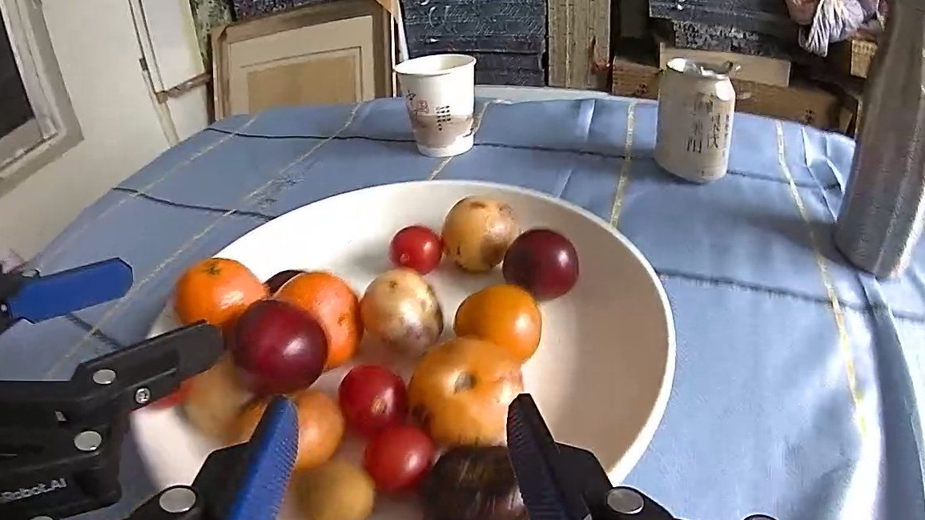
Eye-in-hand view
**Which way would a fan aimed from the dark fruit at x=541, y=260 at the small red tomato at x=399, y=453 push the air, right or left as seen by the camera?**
Left.

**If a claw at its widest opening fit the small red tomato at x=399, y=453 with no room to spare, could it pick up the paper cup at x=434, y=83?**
No.

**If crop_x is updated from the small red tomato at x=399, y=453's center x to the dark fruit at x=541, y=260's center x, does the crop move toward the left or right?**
Right.

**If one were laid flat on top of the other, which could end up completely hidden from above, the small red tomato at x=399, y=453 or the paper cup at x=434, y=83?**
The small red tomato.

